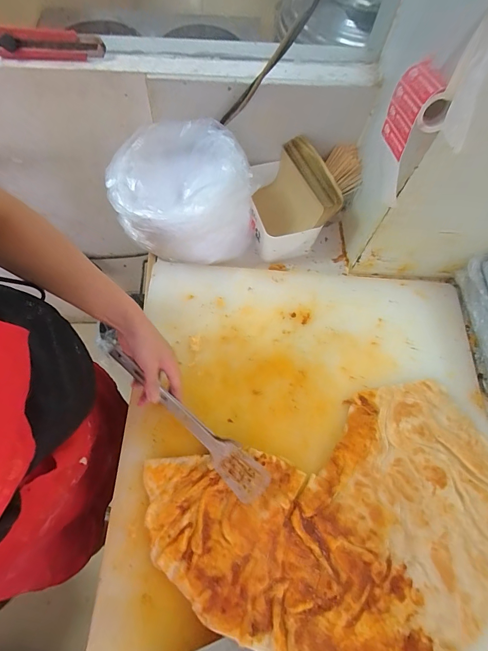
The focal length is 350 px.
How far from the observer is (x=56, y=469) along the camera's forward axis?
396 mm

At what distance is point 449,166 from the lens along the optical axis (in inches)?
17.34

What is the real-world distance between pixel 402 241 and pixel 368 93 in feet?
0.802

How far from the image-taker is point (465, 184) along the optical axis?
0.473 meters

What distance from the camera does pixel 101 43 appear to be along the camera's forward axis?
538mm

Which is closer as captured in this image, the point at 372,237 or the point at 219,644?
the point at 219,644

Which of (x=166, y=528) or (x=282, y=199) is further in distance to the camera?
(x=282, y=199)

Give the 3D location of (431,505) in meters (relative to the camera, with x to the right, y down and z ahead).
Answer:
(0.273, 0.263, 0.514)

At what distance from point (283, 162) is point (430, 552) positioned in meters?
0.680

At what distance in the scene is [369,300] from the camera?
65.3cm

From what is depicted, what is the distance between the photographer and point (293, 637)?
44.3 centimetres

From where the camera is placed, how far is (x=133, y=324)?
0.479 meters

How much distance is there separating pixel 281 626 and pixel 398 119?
0.651 m

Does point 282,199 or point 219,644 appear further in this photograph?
point 282,199

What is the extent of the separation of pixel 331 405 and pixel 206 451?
0.710 feet

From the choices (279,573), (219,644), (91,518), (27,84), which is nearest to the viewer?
(219,644)

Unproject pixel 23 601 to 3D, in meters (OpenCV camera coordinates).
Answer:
(-0.668, 0.835, 1.023)

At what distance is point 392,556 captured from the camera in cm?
48.8

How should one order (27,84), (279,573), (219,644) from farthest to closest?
(27,84)
(279,573)
(219,644)

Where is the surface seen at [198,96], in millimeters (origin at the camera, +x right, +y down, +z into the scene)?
(-75, -373, 567)

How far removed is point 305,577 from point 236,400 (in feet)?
0.847

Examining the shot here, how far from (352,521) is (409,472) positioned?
114mm

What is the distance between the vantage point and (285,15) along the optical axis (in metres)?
0.847
